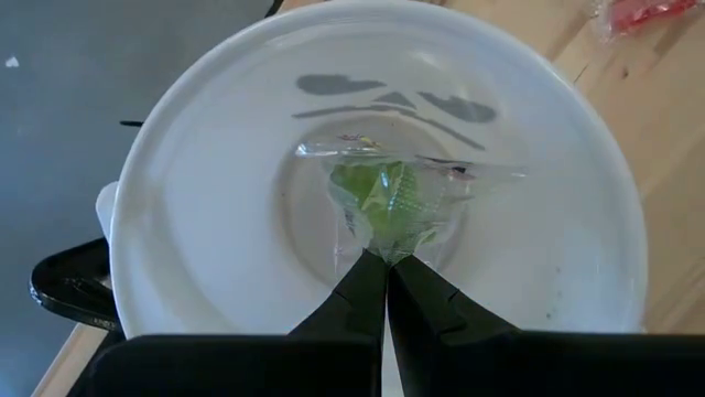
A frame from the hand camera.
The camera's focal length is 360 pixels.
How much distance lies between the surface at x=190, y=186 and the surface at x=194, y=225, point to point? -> ~1.6 centimeters.
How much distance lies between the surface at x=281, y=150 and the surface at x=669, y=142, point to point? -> ~20.9 centimeters.
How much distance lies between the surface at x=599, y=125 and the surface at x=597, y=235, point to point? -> ~3.5 centimeters.
